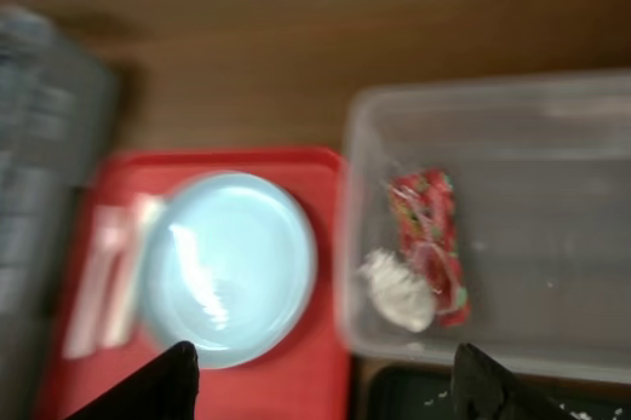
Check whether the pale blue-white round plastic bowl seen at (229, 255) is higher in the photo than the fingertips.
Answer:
yes
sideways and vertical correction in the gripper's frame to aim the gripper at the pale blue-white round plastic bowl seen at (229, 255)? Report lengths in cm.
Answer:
left by 9.5 centimetres, then down by 12.4 centimetres
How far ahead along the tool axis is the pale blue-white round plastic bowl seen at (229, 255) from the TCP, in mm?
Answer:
~262 millimetres
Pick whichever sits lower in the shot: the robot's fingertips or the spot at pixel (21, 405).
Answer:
the spot at pixel (21, 405)
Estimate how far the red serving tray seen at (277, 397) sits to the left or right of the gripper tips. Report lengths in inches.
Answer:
left by 1.6 inches
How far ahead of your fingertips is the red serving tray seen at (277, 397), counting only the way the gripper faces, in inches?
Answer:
~6.8 inches
